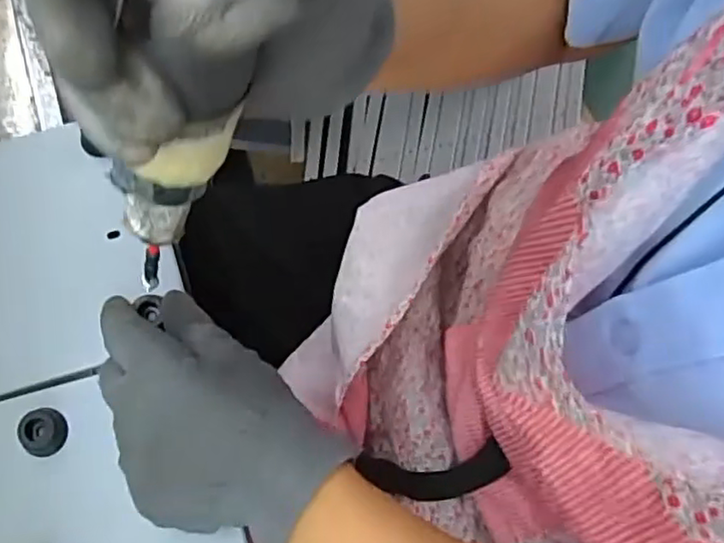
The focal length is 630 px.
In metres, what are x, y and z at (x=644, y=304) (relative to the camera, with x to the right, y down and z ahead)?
(0.092, 0.012, 0.241)

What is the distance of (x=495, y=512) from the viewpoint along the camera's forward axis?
1.313 ft

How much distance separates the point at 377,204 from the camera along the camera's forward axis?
1.645 feet

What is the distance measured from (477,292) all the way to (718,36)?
0.257 metres

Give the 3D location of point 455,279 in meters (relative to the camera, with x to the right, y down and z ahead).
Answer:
(0.064, 0.008, 0.501)

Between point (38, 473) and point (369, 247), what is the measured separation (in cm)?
28.0

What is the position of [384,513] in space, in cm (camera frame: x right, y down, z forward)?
(0.7, 10.5, 27.4)

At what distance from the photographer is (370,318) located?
45.8 centimetres

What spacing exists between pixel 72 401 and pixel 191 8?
0.242 metres

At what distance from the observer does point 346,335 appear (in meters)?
0.455

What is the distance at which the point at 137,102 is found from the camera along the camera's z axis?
163 millimetres

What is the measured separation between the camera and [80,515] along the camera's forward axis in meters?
0.294

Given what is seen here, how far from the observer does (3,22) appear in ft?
1.321

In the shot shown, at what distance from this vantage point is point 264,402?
0.879 feet

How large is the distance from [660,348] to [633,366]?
1.3 cm

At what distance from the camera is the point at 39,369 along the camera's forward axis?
1.017 ft
